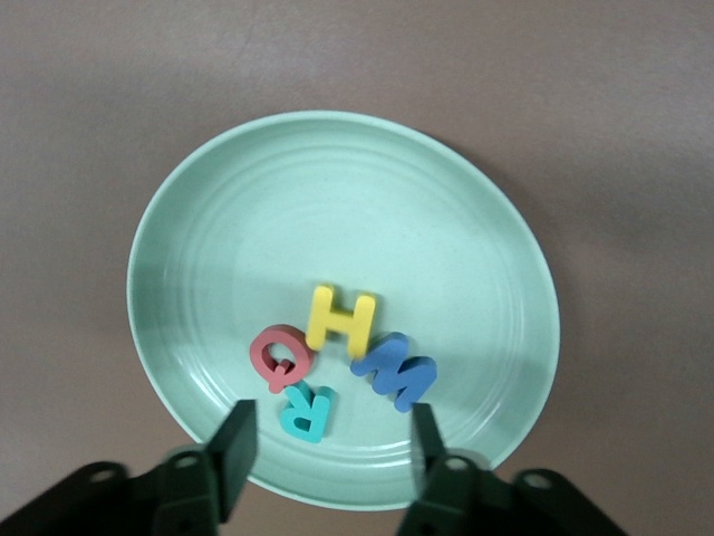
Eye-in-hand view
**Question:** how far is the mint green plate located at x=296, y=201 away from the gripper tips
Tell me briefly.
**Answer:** Something like 10.5 cm.

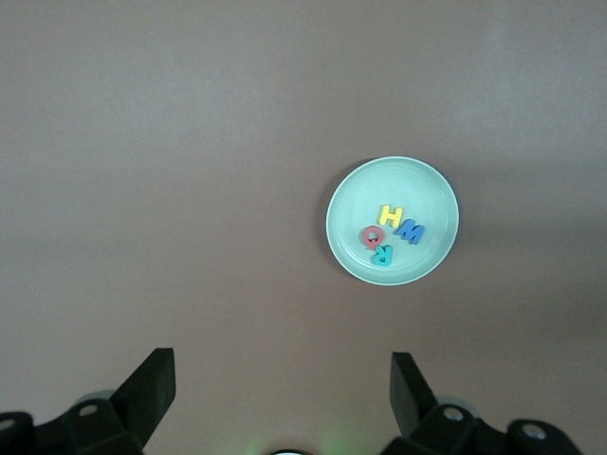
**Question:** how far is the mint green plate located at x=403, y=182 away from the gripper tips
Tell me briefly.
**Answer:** Something like 44.7 cm.

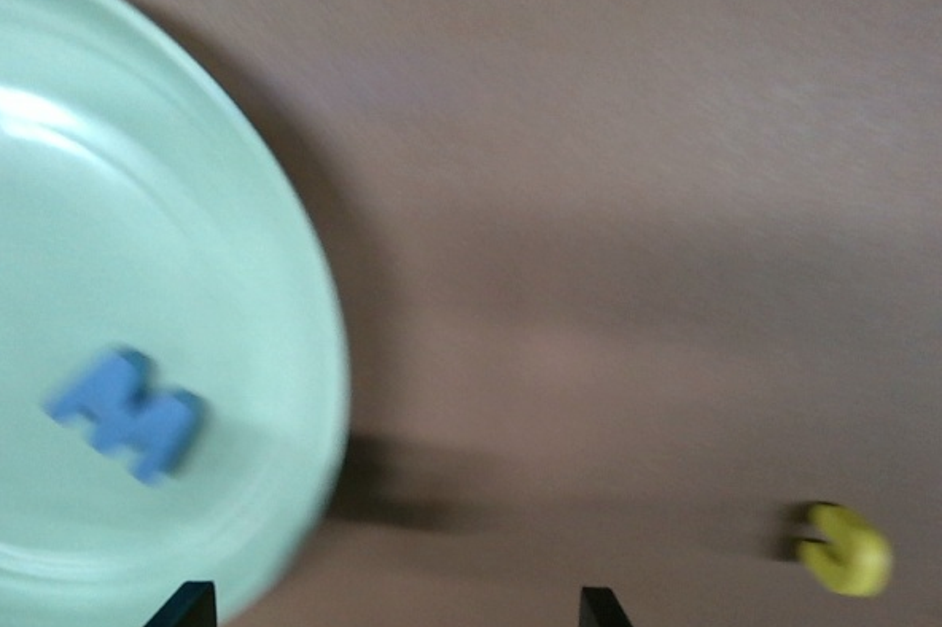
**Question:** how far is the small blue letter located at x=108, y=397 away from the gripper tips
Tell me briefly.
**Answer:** Something like 10.5 cm.

